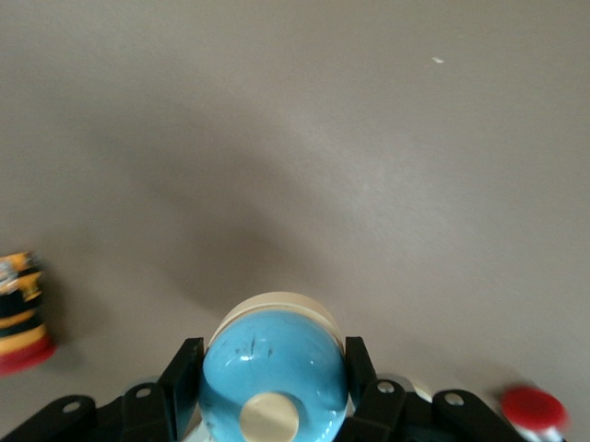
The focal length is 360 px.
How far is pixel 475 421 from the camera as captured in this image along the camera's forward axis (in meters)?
0.09

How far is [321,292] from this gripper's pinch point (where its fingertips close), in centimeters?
9.3

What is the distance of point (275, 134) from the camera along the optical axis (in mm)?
236

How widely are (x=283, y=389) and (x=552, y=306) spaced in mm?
229

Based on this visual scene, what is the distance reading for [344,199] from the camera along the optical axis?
24.3cm

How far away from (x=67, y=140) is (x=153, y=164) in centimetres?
6.0

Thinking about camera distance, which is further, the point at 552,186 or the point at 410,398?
the point at 552,186

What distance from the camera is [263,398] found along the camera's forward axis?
0.390 feet

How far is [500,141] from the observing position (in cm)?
23.6

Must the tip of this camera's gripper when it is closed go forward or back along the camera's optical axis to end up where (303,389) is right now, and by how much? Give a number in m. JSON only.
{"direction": "back", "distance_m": 0.041}

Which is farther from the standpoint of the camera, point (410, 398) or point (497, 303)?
point (497, 303)

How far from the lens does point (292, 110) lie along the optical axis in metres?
0.23

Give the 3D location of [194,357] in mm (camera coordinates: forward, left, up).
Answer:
(139, 40, -53)

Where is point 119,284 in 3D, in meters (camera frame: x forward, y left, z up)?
(0.252, 0.126, -0.044)

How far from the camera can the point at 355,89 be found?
232 millimetres

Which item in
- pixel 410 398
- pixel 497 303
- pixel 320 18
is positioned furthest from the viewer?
pixel 497 303

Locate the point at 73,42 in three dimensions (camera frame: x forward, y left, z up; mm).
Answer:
(228, 145, 116)

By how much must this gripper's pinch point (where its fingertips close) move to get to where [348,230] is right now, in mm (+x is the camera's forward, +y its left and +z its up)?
(82, -46, 54)

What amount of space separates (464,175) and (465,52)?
0.08 m

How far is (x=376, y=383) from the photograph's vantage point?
11.4 centimetres

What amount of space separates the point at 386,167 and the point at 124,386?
24.8 centimetres

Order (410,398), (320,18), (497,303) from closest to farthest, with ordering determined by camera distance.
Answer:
(410,398)
(320,18)
(497,303)

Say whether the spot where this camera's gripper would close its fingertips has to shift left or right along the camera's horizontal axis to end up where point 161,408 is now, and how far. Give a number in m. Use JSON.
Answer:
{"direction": "left", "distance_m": 0.029}

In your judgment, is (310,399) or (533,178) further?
(533,178)

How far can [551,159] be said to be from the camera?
0.780 ft

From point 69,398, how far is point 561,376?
31.2 centimetres
